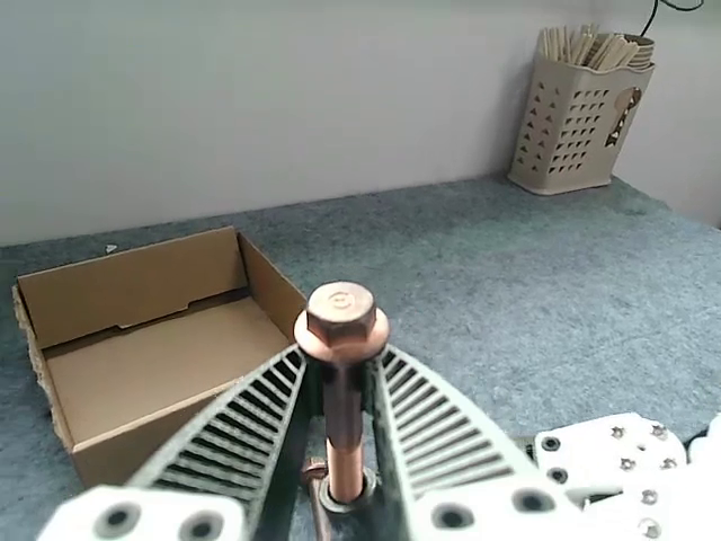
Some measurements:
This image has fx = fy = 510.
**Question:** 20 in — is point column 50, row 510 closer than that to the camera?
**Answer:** yes

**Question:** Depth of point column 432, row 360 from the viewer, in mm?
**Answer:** 376 mm

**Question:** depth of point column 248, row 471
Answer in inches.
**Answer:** 3.4 in

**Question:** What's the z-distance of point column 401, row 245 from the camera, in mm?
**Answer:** 511 mm

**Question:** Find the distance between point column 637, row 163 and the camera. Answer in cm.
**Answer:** 82.7 cm

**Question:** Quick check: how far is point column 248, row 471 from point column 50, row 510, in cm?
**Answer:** 23.7 cm

